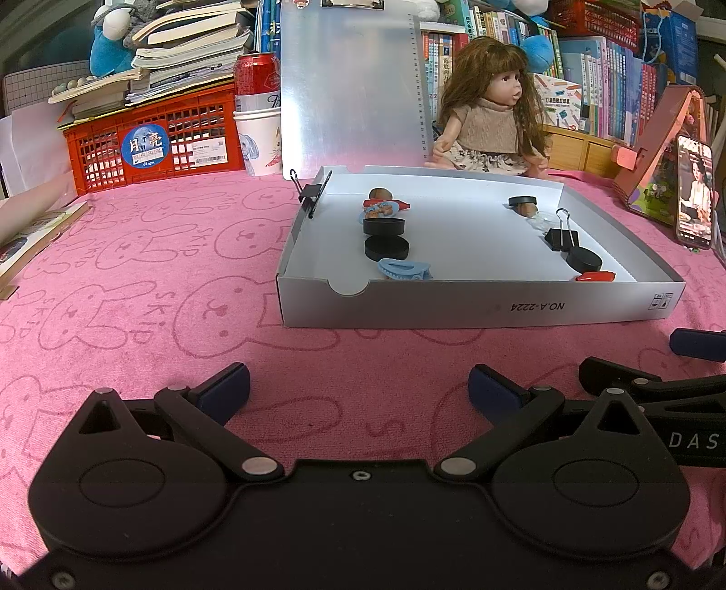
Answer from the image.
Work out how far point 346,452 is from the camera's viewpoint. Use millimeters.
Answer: Around 130 mm.
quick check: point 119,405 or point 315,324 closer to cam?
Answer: Point 119,405.
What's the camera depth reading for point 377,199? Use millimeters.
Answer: Around 337 mm.
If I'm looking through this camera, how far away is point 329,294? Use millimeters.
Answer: Around 177 mm.
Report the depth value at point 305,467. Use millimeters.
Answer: Around 60 mm.
